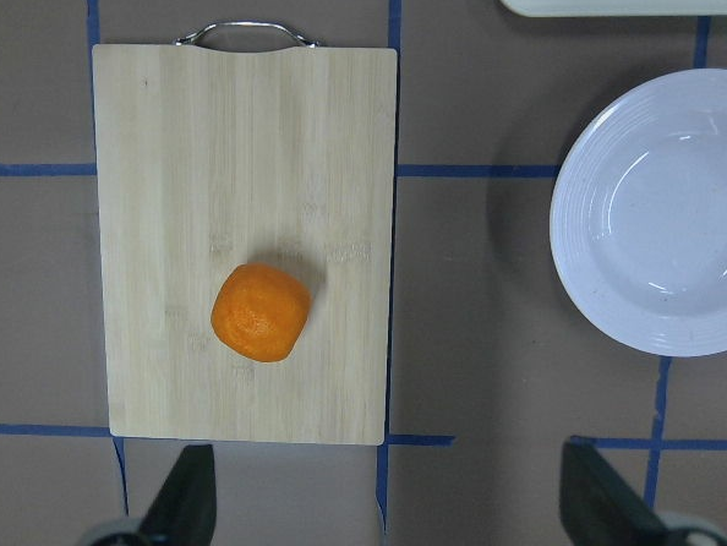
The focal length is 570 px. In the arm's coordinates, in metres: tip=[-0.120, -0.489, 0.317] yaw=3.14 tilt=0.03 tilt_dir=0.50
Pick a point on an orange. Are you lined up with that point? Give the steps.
Orange: at (263, 304)
Going straight down, the gripper lands at: (366, 275)
Gap right in the picture ≈ -0.076 m
Gap up in the picture ≈ -0.009 m
Picture right, in the arm's axes = (cos(yaw), sin(yaw)) = (cos(3.14), sin(3.14)) = (-1.000, 0.002)
Picture up, in the arm's axes = (-sin(yaw), cos(yaw)) = (-0.002, -1.000)
Move = gap right × picture right + gap up × picture up = -0.076 × (-1.000, 0.002) + (-0.009) × (-0.002, -1.000) = (0.076, 0.009) m
New position = tip + move = (-0.120, -0.489) + (0.076, 0.009) = (-0.044, -0.480) m
Length of the move = √(0.076² + 0.009²) = 0.077 m
Lined up (within 0.02 m)? 0.077 ≥ 0.02, so no
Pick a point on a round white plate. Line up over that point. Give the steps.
Round white plate: at (638, 209)
Going straight down, the gripper lands at: (366, 275)
Gap right in the picture ≈ 0.222 m
Gap up in the picture ≈ 0.050 m
Picture right, in the arm's axes = (cos(yaw), sin(yaw)) = (cos(3.14), sin(3.14)) = (-1.000, 0.002)
Picture up, in the arm's axes = (-sin(yaw), cos(yaw)) = (-0.002, -1.000)
Move = gap right × picture right + gap up × picture up = 0.222 × (-1.000, 0.002) + 0.050 × (-0.002, -1.000) = (-0.222, -0.050) m
New position = tip + move = (-0.120, -0.489) + (-0.222, -0.050) = (-0.342, -0.539) m
Length of the move = √((-0.222)² + (-0.050)²) = 0.228 m
Lined up before moving (within 0.02 m)? 0.228 ≥ 0.02, so no
